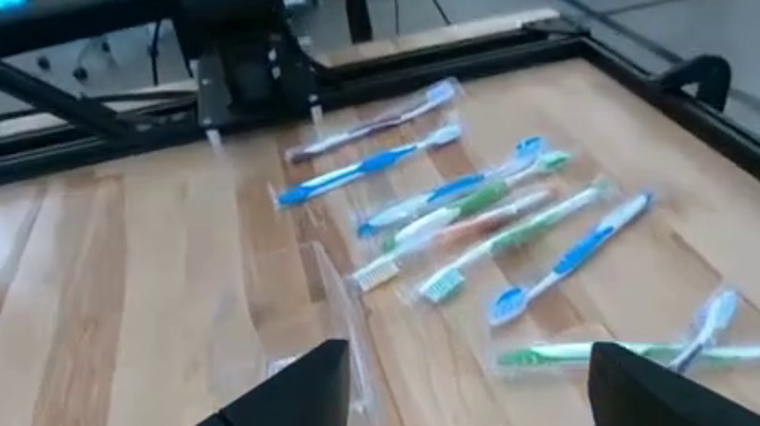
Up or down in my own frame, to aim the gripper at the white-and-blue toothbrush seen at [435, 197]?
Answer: Down
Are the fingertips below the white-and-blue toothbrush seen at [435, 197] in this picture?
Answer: Yes
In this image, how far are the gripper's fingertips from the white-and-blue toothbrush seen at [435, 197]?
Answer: Approximately 0.38 m
